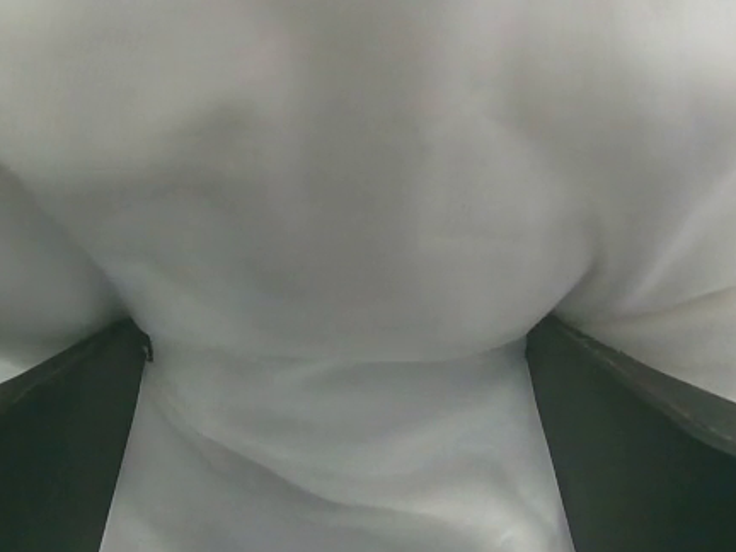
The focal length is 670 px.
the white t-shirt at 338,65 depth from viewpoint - 10.5 centimetres.
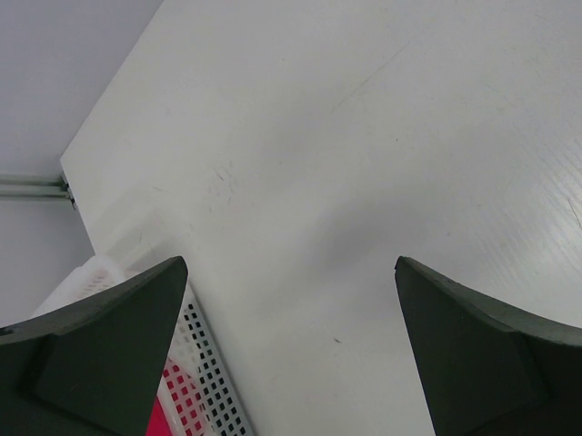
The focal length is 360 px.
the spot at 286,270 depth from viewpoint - 34.3 centimetres.
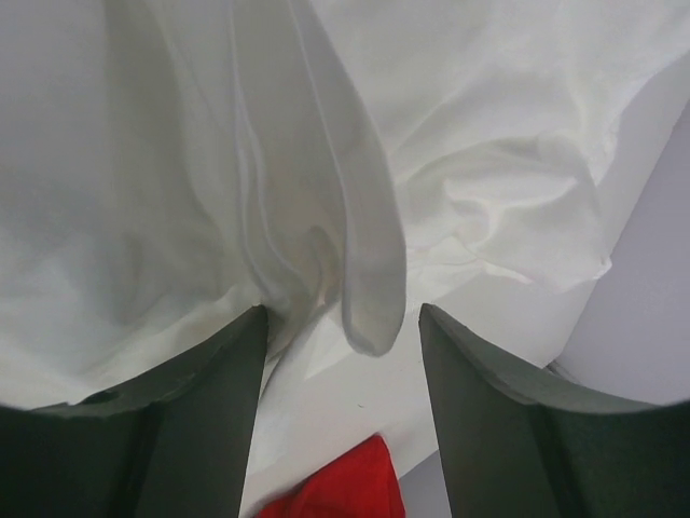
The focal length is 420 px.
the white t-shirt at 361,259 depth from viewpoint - 14.9 centimetres.
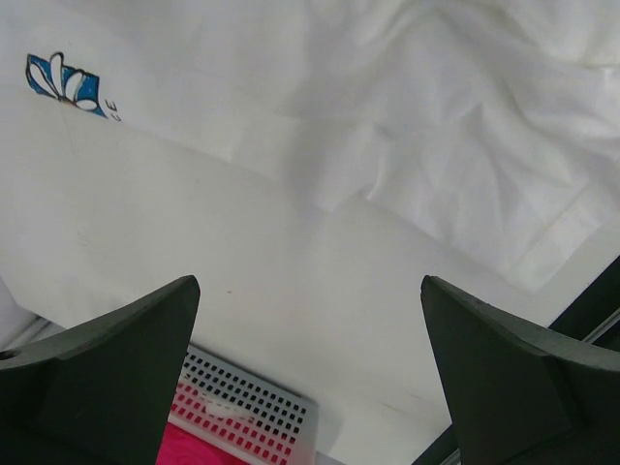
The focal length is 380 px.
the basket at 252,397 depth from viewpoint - 46.3 centimetres.
